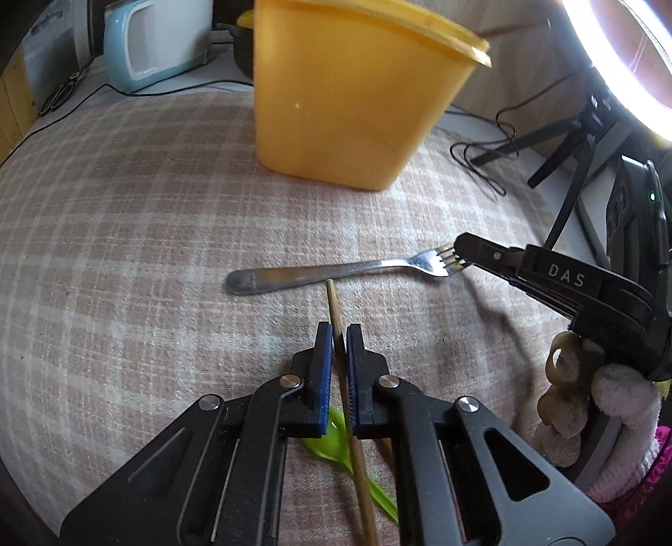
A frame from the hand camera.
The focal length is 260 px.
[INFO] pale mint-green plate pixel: No pale mint-green plate visible.
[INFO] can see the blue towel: No.
[INFO] estimated depth of the green spoon: 11.2 cm.
